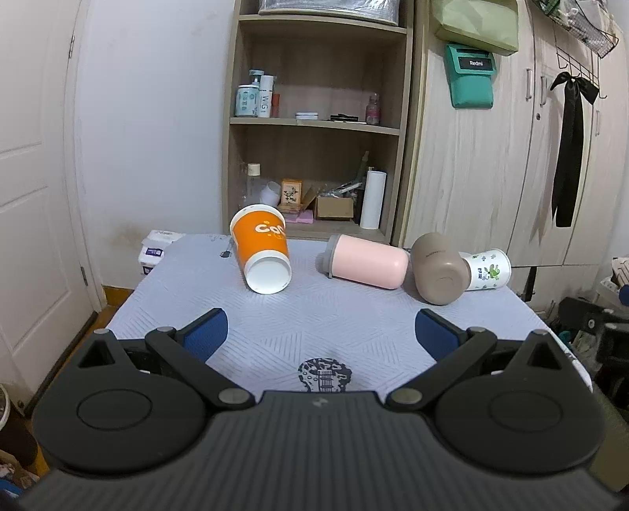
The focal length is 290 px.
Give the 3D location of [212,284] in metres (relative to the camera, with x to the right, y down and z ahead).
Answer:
(-0.143, 0.058, 0.379)

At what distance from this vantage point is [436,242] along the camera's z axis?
0.397 m

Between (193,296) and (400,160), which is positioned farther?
(400,160)

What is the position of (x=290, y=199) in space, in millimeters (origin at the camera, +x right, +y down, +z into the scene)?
(-90, -141, 959)

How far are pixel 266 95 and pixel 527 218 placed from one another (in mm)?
871

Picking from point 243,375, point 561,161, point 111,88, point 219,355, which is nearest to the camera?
point 243,375

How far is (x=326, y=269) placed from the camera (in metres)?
0.413

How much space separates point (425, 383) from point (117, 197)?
54.44 inches

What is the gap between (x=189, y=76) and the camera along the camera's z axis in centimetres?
91.8

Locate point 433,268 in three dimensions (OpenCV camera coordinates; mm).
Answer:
(148, 34, 355)

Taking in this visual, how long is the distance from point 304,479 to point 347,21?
0.839 meters

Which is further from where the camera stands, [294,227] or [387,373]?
[294,227]

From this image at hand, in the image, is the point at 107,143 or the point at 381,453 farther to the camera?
the point at 107,143

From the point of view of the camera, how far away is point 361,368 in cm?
26.2

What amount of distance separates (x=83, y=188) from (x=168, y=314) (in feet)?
4.006

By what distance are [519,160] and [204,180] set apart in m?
1.105

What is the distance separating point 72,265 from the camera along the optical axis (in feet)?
3.283

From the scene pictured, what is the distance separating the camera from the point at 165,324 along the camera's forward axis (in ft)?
0.938

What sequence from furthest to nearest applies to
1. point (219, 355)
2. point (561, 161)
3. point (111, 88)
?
point (111, 88) → point (561, 161) → point (219, 355)

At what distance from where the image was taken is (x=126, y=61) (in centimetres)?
85.1

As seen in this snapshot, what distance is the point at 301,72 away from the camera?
2.913 ft

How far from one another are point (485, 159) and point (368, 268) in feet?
1.826

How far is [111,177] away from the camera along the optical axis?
3.403ft
